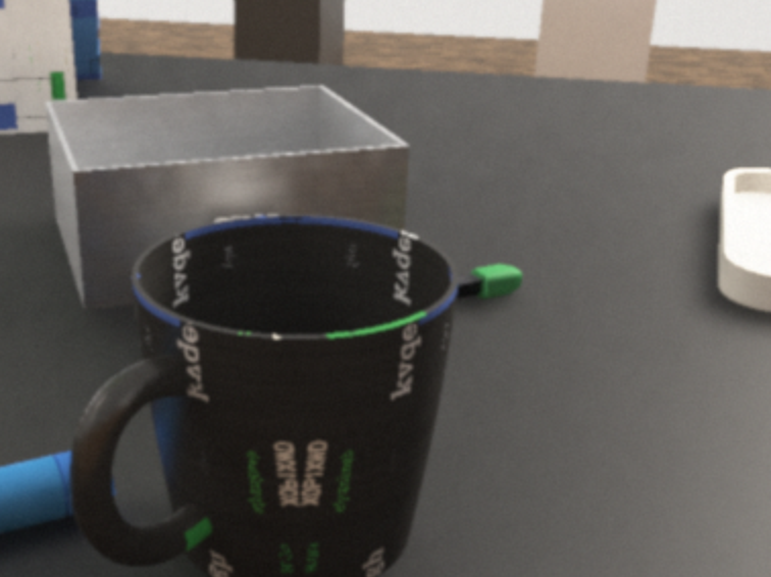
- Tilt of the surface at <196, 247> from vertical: 2°
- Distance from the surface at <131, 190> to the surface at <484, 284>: 155 millimeters
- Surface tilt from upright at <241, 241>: 2°
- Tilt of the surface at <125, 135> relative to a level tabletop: 90°
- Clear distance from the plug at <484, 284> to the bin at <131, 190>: 32 millimeters
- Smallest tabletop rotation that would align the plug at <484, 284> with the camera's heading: 60°
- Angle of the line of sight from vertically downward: 67°
